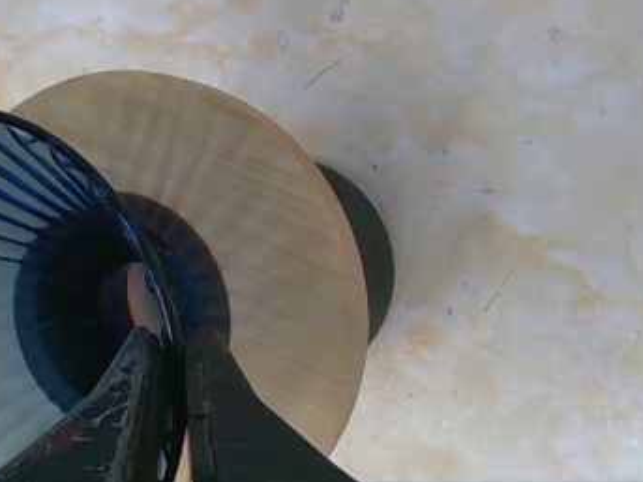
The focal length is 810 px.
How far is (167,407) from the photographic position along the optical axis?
12.3 cm

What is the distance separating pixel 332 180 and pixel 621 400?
12.9 cm

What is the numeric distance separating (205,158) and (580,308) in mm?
174

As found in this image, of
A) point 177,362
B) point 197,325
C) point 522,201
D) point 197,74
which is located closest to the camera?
point 177,362

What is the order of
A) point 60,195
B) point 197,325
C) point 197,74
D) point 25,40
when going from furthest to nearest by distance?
point 25,40, point 197,74, point 197,325, point 60,195

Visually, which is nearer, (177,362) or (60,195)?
(177,362)

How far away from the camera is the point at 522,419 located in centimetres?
31.3

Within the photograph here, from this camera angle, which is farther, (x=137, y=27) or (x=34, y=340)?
(x=137, y=27)

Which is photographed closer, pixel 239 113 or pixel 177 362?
pixel 177 362

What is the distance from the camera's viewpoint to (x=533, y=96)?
304mm

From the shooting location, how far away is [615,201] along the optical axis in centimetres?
29.9

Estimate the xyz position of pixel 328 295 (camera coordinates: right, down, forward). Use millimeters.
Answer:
(1, 12, 179)

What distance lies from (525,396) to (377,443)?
6.0 cm

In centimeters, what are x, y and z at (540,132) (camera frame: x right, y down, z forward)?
(7.7, -3.9, 30.4)

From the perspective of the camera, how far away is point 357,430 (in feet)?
1.08

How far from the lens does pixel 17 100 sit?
0.36m

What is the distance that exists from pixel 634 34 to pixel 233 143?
17.4cm

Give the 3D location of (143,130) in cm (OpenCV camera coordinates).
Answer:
(-4.2, -2.6, 18.8)

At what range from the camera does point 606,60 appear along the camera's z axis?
0.30 meters

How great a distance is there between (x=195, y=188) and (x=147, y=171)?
0.01 m

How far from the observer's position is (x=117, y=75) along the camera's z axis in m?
0.19

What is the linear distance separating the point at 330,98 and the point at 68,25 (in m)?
0.13

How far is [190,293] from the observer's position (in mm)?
186
